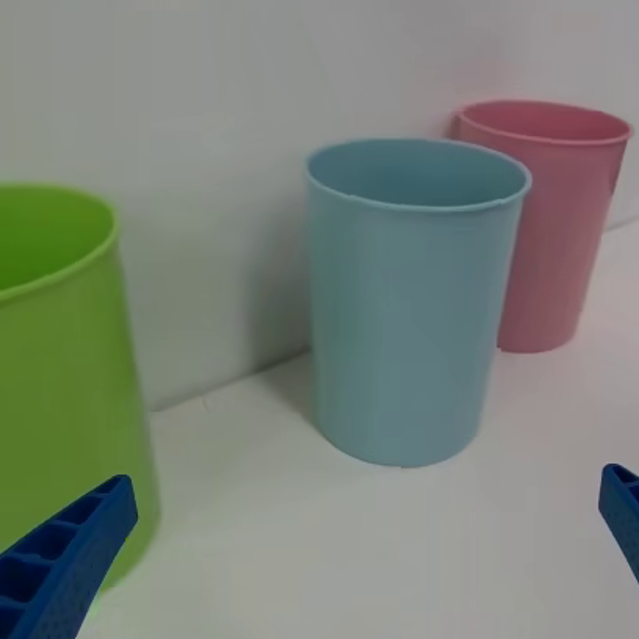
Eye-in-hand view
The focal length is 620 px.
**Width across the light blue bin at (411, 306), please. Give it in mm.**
144mm

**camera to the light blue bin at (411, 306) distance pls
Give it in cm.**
41.9cm

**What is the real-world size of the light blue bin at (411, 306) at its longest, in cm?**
26.9cm

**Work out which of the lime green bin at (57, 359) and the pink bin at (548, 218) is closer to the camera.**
the lime green bin

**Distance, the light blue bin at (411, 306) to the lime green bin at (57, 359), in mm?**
218mm

